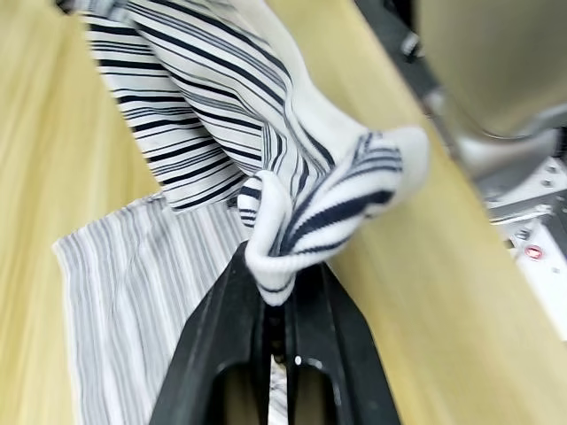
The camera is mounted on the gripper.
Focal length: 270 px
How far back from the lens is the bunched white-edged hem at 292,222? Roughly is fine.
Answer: 6 centimetres
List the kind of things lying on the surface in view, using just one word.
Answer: Cloths
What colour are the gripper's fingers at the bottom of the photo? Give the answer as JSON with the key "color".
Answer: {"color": "black"}
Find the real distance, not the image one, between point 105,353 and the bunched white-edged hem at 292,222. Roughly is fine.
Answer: 28 centimetres
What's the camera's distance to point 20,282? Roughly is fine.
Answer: 32 centimetres
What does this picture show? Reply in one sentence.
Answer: A gripper pinches a bunched striped cloth above a light wooden surface, with another striped cloth lying flat beneath it.
